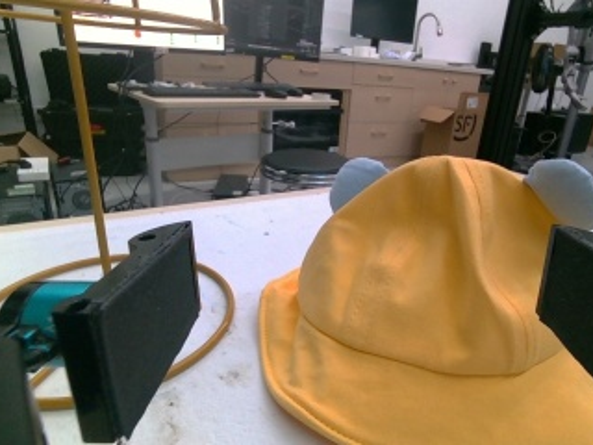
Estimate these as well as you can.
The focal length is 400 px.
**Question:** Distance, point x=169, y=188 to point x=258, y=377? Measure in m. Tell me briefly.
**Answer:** Somewhere around 2.304 m.

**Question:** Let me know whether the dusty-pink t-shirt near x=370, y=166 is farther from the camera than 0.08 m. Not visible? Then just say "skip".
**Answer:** skip

